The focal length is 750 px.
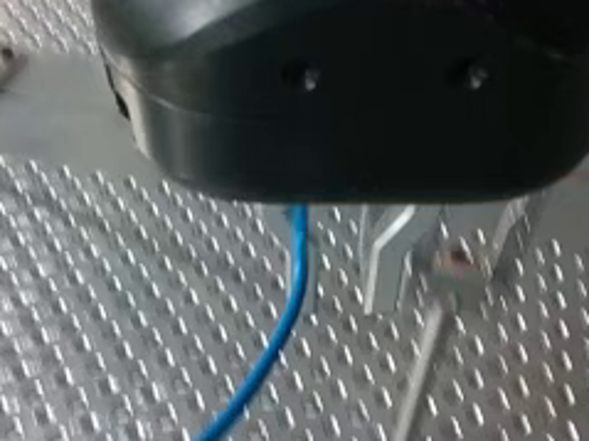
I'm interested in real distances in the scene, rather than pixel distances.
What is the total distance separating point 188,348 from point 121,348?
31 mm

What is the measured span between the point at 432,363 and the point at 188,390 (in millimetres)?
120

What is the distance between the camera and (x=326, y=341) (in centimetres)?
35.7

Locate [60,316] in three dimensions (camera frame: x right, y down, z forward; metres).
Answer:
(-0.112, 0.046, 0.355)

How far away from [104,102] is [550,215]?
0.944 feet

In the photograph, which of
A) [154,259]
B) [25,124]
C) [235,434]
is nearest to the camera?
[235,434]

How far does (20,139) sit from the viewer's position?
46.0 centimetres

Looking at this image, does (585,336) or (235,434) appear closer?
(235,434)

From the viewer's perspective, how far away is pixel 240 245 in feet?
1.31

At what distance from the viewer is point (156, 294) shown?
37.2 centimetres

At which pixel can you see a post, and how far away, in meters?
(420, 368), 0.259 meters

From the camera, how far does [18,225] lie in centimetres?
40.3

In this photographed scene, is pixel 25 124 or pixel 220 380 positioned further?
pixel 25 124

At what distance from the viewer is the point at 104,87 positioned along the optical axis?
1.665 feet

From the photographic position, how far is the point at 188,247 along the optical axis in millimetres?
395

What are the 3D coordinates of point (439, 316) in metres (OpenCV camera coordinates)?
(0.046, 0.030, 0.236)

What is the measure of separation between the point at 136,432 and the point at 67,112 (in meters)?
0.25

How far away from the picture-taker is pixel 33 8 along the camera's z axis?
587 mm
